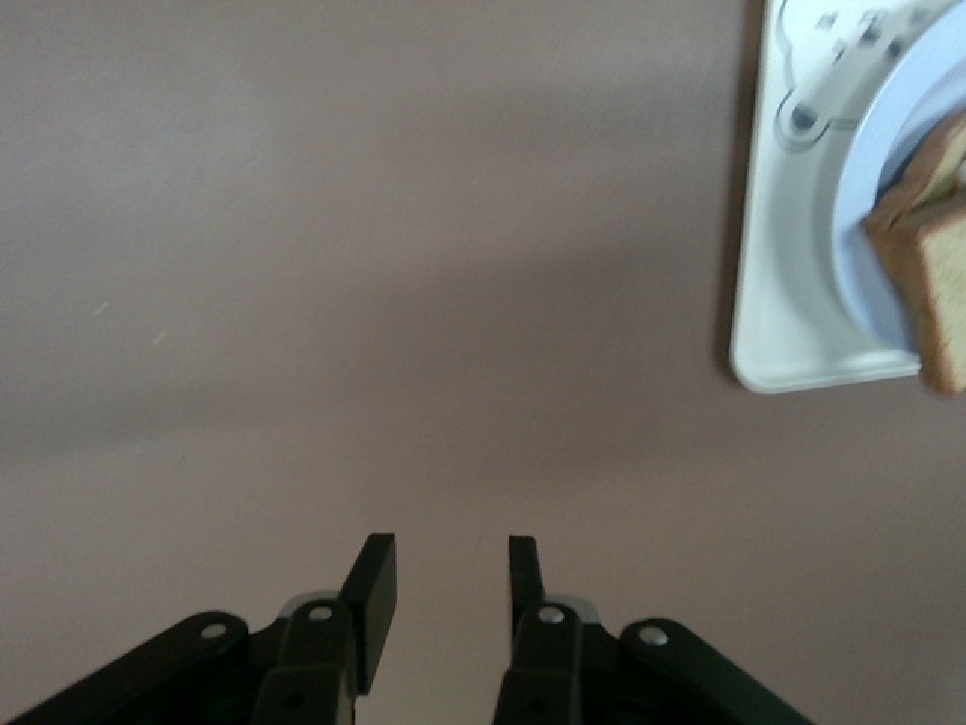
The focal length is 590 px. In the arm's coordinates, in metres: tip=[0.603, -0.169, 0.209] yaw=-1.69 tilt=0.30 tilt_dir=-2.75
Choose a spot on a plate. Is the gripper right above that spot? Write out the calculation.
Plate: at (924, 89)
Spot straight below the gripper: (417, 355)
Gap right in the image: about 0.306 m
Gap up in the image: about 0.146 m
Image right, in the arm's axes = (cos(yaw), sin(yaw)) = (cos(-1.69), sin(-1.69)) = (-0.119, -0.993)
Image up, in the arm's axes = (-sin(yaw), cos(yaw)) = (0.993, -0.119)
Move = gap right * image right + gap up * image up = 0.306 * (-0.119, -0.993) + 0.146 * (0.993, -0.119) = (0.109, -0.321) m
Goal = tip + move = (0.603, -0.169) + (0.109, -0.321) = (0.712, -0.490) m
Length of the move = sqrt(0.109^2 + (-0.321)^2) = 0.339 m
Lined up (within 0.02 m)? 0.339 >= 0.02, so no
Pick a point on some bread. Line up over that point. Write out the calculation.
Bread: at (916, 225)
Spot straight below the gripper: (417, 355)
Gap right in the image: about 0.272 m
Gap up in the image: about 0.075 m
Image right, in the arm's axes = (cos(yaw), sin(yaw)) = (cos(-1.69), sin(-1.69)) = (-0.119, -0.993)
Image up, in the arm's axes = (-sin(yaw), cos(yaw)) = (0.993, -0.119)
Move = gap right * image right + gap up * image up = 0.272 * (-0.119, -0.993) + 0.075 * (0.993, -0.119) = (0.042, -0.279) m
Goal = tip + move = (0.603, -0.169) + (0.042, -0.279) = (0.645, -0.448) m
Length of the move = sqrt(0.042^2 + (-0.279)^2) = 0.282 m
Already lined up (within 0.02 m)? 0.282 >= 0.02, so no
